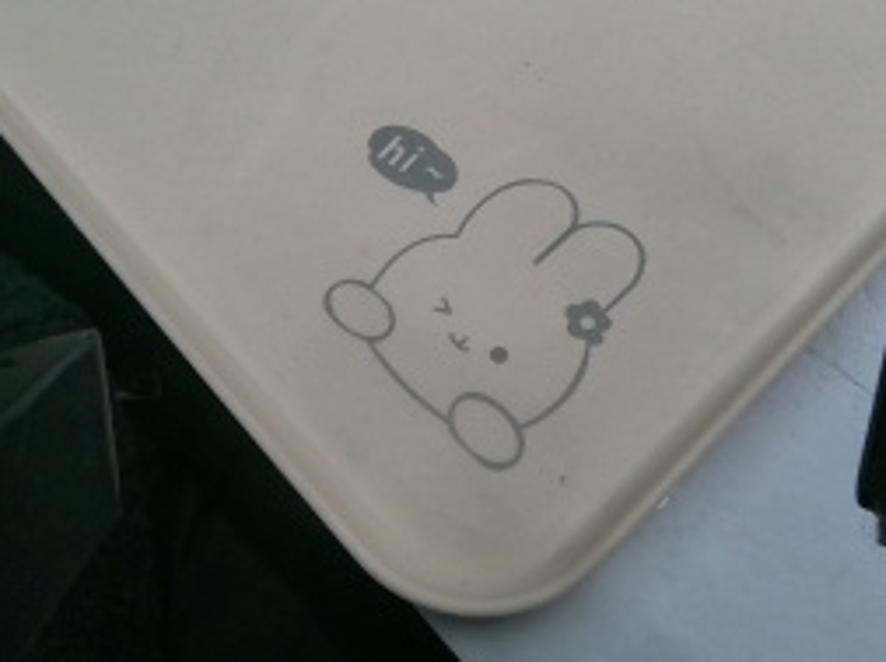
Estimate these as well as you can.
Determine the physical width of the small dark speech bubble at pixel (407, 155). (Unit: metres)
0.017 m
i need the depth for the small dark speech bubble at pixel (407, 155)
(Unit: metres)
0.225 m
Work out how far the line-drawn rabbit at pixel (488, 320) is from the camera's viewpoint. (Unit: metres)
0.196 m
